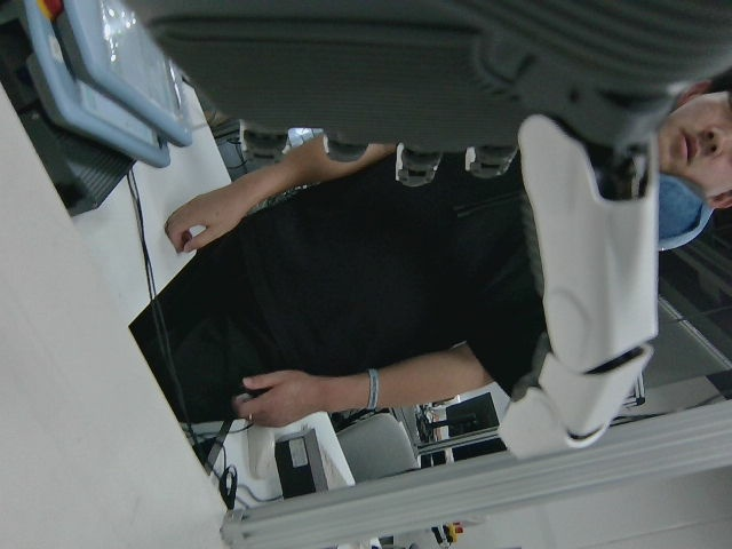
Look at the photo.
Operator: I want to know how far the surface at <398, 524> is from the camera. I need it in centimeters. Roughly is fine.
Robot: Its depth is about 59 cm.
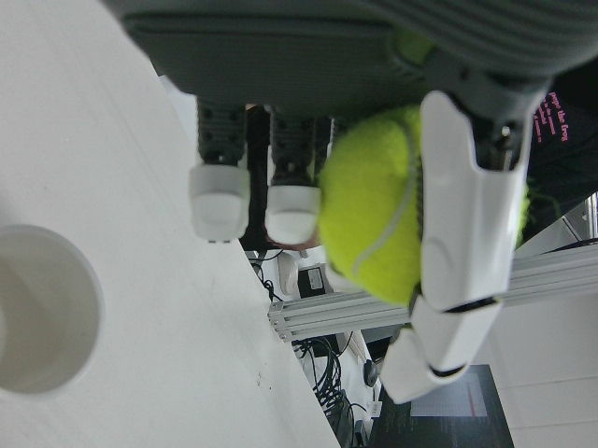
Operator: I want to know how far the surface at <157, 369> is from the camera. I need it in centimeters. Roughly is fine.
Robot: Its depth is about 44 cm.
